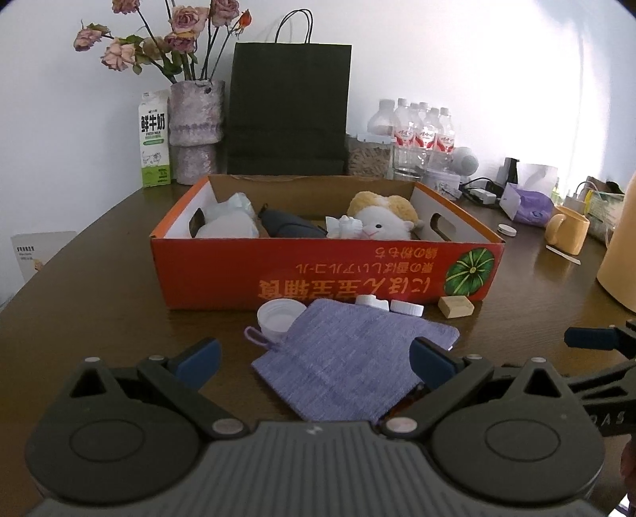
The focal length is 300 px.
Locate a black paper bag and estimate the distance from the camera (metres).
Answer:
[288,107], 0.565 metres

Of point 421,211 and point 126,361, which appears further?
point 421,211

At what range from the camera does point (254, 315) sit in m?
0.254

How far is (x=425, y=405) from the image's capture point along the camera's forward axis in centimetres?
6.6

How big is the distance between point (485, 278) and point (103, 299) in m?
0.400

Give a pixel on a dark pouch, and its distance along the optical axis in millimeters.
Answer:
(290, 227), 310 millimeters

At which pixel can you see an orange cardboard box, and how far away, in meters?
[318,271], 0.240 meters

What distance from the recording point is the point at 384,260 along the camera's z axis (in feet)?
0.800

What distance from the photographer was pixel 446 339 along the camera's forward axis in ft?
0.673

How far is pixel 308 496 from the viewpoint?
39 mm

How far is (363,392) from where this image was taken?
0.531ft

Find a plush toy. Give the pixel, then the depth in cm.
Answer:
(382, 217), 35.0 cm

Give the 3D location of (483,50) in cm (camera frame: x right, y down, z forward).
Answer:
(48.6, -62.6, 58.7)

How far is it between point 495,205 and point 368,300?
0.658 metres

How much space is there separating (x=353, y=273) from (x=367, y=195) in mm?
180

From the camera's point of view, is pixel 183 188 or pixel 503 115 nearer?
pixel 183 188

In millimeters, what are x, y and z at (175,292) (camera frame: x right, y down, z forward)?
(-121, 23, 236)

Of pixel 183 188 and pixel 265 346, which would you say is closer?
pixel 265 346

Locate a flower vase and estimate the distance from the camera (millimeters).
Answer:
(197, 127), 556 millimeters

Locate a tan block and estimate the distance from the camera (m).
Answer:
(456,306), 0.263 m

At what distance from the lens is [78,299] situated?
0.246 meters

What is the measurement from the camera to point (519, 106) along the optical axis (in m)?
0.671

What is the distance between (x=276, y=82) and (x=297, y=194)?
303 mm
